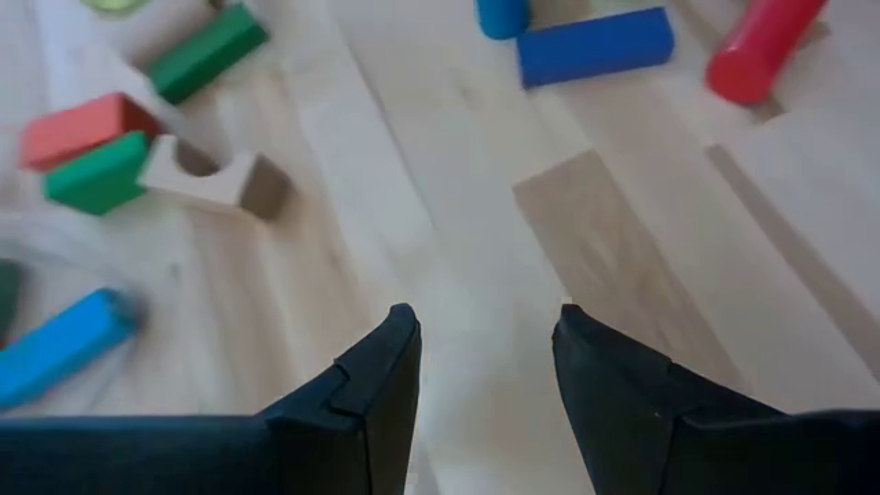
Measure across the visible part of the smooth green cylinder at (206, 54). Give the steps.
Real span ≈ 2.7 cm
Opposite edges: (193, 36), (220, 74)
Apparent span = √((220 − 193)² + (74 − 36)²) = 47 px
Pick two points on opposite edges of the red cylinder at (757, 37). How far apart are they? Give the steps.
Real span ≈ 2.4 cm
Opposite edges: (739, 26), (787, 56)
Apparent span = √((787 − 739)² + (56 − 26)²) = 57 px
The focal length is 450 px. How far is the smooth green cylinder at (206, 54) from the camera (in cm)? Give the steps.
Depth = focal length × real span / apparent span = 450 × 2.7 / 47 = 25.9 cm
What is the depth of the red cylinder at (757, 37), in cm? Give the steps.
Depth = focal length × real span / apparent span = 450 × 2.4 / 57 = 18.9 cm
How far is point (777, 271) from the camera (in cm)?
19.0
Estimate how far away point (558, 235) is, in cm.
21.1
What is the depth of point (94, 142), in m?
0.239
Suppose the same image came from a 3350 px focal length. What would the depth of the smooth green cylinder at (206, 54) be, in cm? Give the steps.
Depth = focal length × real span / apparent span = 3350 × 2.7 / 47 = 192.4 cm
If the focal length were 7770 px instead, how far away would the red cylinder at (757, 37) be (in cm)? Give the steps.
Depth = focal length × real span / apparent span = 7770 × 2.4 / 57 = 327.2 cm
